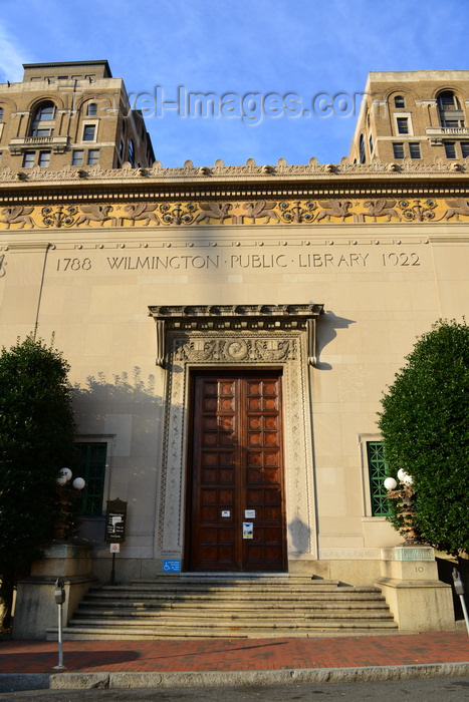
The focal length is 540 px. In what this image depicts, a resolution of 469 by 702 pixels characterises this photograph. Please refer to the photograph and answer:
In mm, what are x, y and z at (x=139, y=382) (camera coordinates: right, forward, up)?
(-2613, 14766, -866)

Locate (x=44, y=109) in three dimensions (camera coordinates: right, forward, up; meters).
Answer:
(-17.56, 49.88, 22.35)

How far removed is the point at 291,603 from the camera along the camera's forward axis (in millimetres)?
11625

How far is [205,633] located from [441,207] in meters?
13.6

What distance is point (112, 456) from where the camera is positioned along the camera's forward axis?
14133 millimetres

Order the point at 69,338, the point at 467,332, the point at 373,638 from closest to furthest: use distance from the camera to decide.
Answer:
the point at 373,638, the point at 467,332, the point at 69,338

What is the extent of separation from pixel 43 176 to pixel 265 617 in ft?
46.8

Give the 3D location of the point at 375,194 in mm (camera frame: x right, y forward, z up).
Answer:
(4356, 16703, 4870)

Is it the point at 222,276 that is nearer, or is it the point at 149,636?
the point at 149,636

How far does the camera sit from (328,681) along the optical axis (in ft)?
24.6

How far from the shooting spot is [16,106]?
163 feet

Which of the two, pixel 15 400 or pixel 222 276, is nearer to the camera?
pixel 15 400

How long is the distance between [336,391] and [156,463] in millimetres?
5163

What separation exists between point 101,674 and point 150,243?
11.9 m

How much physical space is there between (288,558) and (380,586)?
219 cm

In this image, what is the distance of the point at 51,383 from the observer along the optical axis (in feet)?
42.6

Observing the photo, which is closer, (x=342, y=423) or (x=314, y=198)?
(x=342, y=423)

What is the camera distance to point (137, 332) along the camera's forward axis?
50.2ft

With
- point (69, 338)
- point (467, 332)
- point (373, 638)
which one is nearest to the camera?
point (373, 638)

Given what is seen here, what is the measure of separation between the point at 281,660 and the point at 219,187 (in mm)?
12987

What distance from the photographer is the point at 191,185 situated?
1666 cm

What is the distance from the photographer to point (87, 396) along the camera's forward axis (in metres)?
14.7

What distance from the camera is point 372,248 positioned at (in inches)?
636
